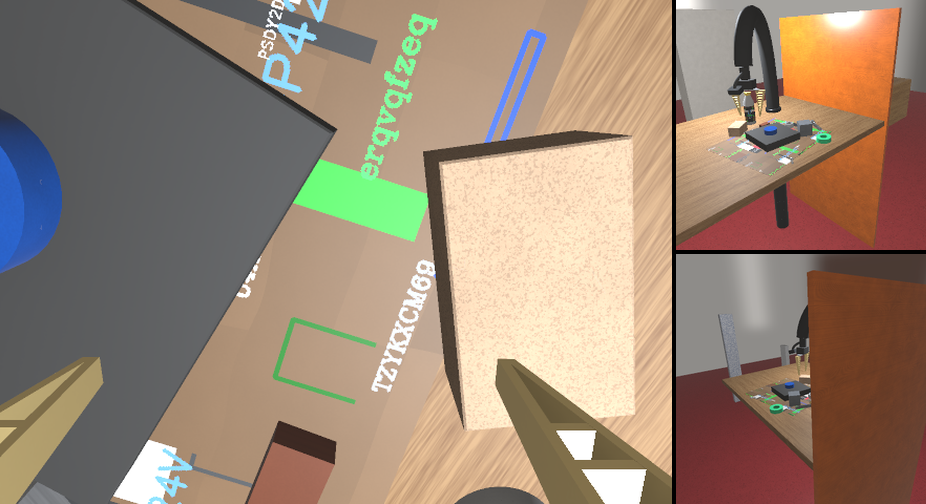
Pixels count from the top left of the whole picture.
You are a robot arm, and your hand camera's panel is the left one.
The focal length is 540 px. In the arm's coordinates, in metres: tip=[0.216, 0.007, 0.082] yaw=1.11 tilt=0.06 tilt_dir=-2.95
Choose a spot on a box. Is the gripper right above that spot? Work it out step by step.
Box: at (137, 212)
Where the gripper would land: (323, 266)
Error right in the image: about -0.059 m
Error up in the image: about 0.027 m
Image right, in the arm's axes = (cos(yaw), sin(yaw)) = (cos(1.11), sin(1.11)) = (0.445, 0.896)
Image up, in the arm's axes = (-sin(yaw), cos(yaw)) = (-0.896, 0.445)
Move = error right * image right + error up * image up = -0.059 * (0.445, 0.896) + 0.027 * (-0.896, 0.445) = (-0.050, -0.041) m
New position = tip + move = (0.216, 0.007) + (-0.050, -0.041) = (0.166, -0.034) m
Distance to move = sqrt((-0.050)^2 + (-0.041)^2) = 0.065 m
Lined up (within 0.02 m)? 0.065 >= 0.02, so no
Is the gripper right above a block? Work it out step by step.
Block: at (293, 468)
Where the gripper would land: (323, 266)
Error right in the image: about -0.012 m
Error up in the image: about -0.080 m
Image right, in the arm's axes = (cos(yaw), sin(yaw)) = (cos(1.11), sin(1.11)) = (0.445, 0.896)
Image up, in the arm's axes = (-sin(yaw), cos(yaw)) = (-0.896, 0.445)
Move = error right * image right + error up * image up = -0.012 * (0.445, 0.896) + (-0.080) * (-0.896, 0.445) = (0.066, -0.046) m
New position = tip + move = (0.216, 0.007) + (0.066, -0.046) = (0.282, -0.039) m
Distance to move = sqrt(0.066^2 + (-0.046)^2) = 0.080 m
Lined up (within 0.02 m)? 0.080 >= 0.02, so no
